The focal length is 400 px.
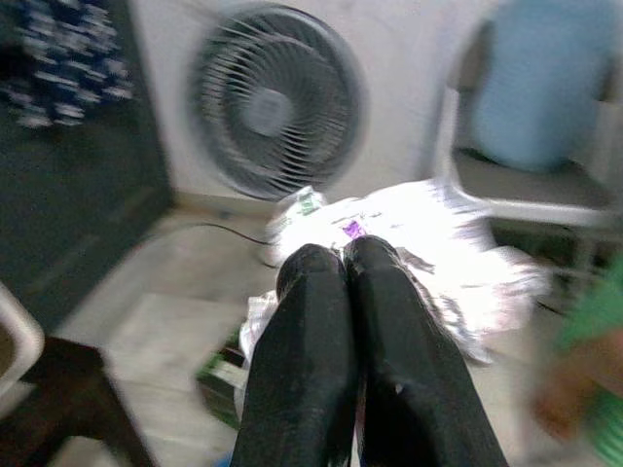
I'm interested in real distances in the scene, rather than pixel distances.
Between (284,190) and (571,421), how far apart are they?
774 mm

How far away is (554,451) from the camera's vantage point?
819mm

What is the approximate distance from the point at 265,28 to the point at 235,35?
0.041 metres

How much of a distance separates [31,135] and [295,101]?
2.489 ft

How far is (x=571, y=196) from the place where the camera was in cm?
87.6

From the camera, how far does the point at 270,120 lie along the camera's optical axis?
0.537m

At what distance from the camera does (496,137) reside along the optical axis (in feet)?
3.231

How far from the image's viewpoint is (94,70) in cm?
100.7

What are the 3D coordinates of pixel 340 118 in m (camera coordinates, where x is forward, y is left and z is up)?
(0.536, -0.040, 0.154)

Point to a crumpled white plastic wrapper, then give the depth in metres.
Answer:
(428,244), 0.126 metres

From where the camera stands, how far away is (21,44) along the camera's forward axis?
0.776 m

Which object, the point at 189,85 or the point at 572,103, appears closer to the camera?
the point at 189,85

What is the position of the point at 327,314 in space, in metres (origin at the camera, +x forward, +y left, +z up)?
(0.064, -0.003, -0.014)

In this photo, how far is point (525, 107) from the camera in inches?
37.51

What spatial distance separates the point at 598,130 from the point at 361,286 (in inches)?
45.76

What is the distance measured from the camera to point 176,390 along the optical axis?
3.009 ft

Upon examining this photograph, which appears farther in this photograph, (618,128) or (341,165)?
(618,128)

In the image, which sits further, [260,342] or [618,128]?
[618,128]
